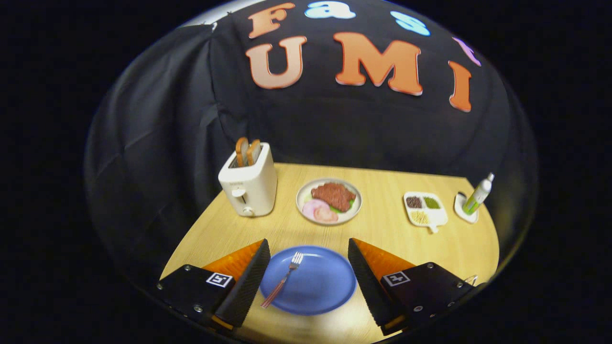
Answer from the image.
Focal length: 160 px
Looking through the camera, the white divided dish at (425, 208) is about 400mm away.
The photo places the wooden table at (382, 229) at a depth of 376mm.
The estimated depth of the blue plate at (321, 282) from the camera is 258mm.
Subtracting the depth of pixel (366, 136) from that of pixel (210, 157) gives 104mm.
The depth of the fork at (283, 279) is 265mm.
